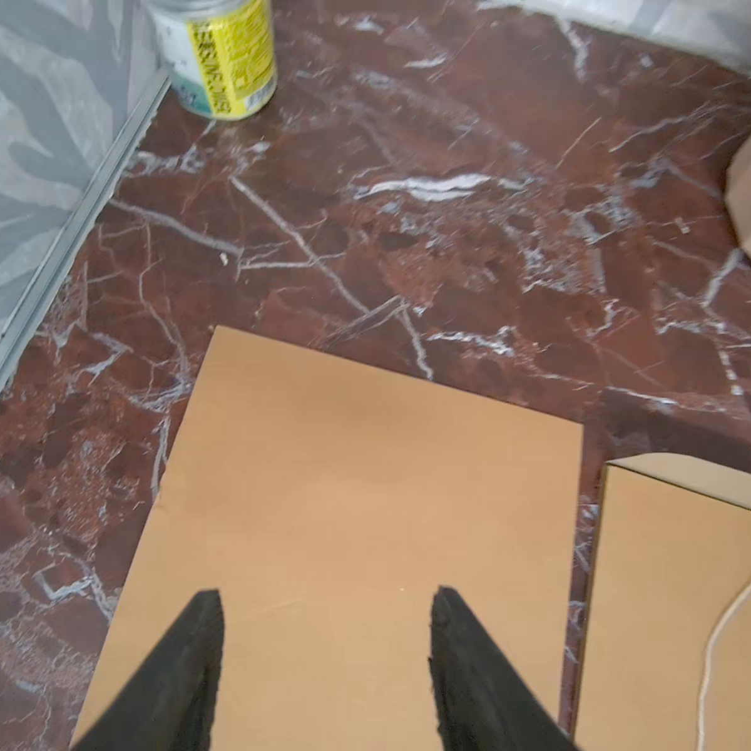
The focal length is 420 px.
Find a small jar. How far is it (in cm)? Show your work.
Position in the image: (211, 35)
Endpoints: (163, 60), (274, 60)
Size in pixels = 274 - 163 = 111 px
Physical size ≈ 7.6 cm
Depth = focal length · physical size / size in pixels = 420 · 7.6 / 111 = 28.8 cm
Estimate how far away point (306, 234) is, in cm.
29.6
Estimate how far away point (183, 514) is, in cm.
24.4
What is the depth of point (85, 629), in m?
0.231
